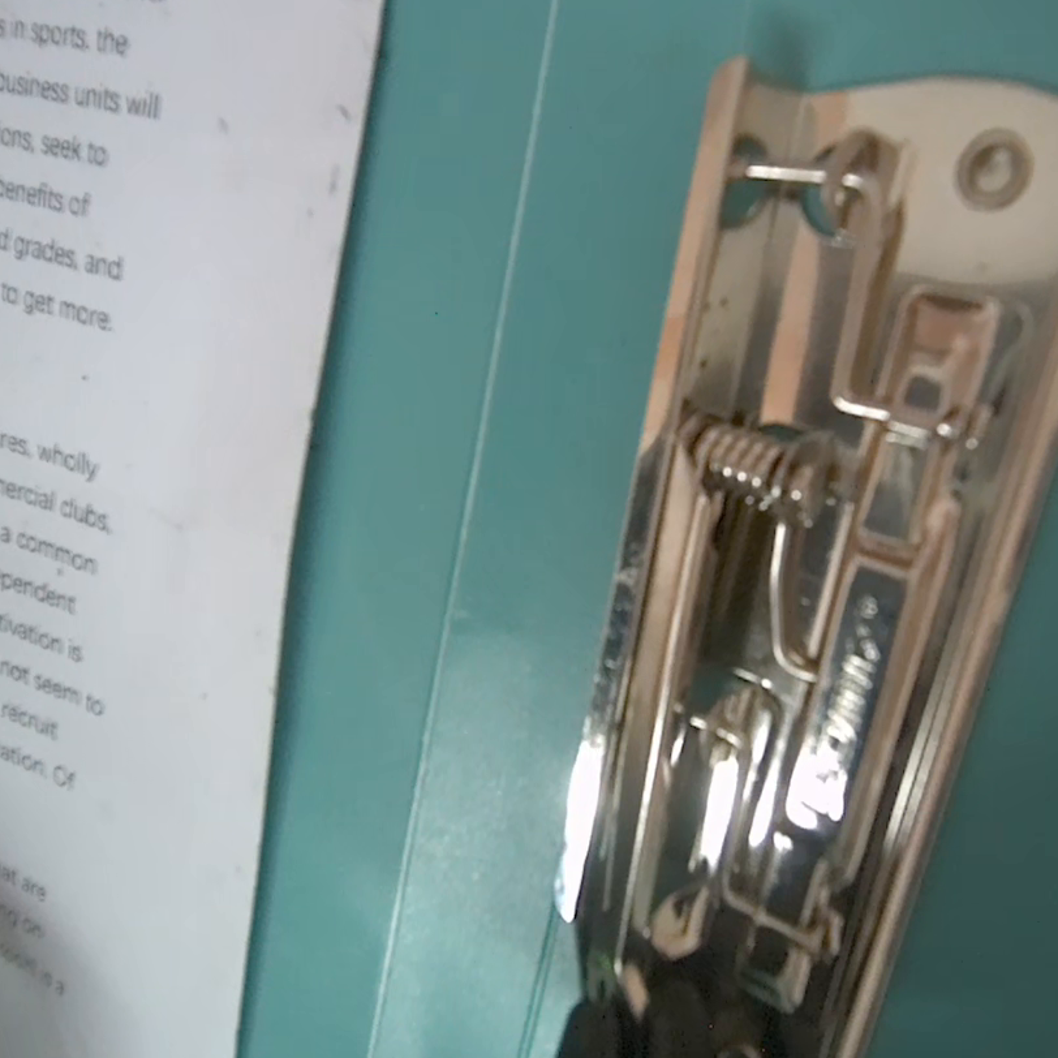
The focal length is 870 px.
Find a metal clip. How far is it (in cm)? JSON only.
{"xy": [908, 222], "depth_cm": 7.7}
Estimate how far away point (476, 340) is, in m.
0.099
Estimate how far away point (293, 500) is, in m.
0.111
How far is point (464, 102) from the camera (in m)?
0.097
